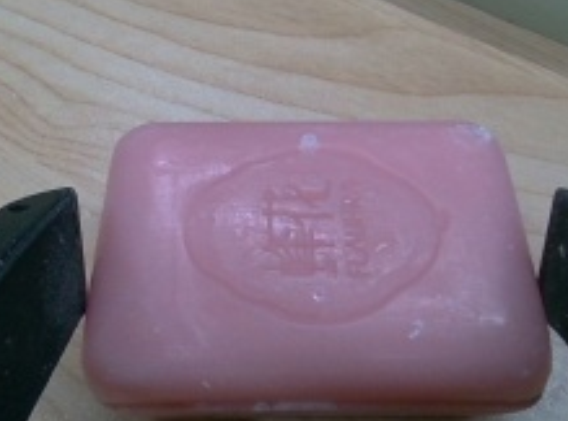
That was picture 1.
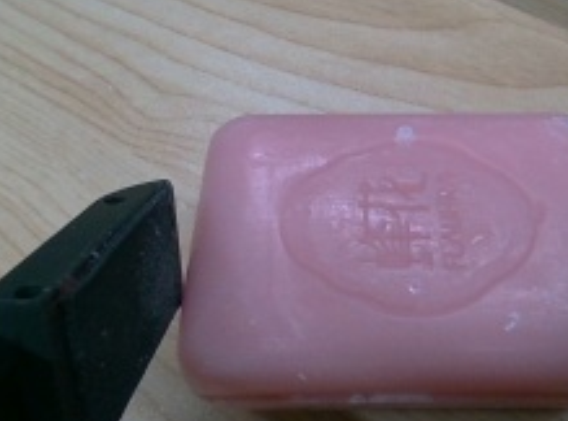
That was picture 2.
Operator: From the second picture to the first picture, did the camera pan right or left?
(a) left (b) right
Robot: (b)
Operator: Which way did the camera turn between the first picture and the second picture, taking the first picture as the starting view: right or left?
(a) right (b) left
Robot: (b)
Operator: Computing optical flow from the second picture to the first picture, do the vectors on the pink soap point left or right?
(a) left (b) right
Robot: (a)
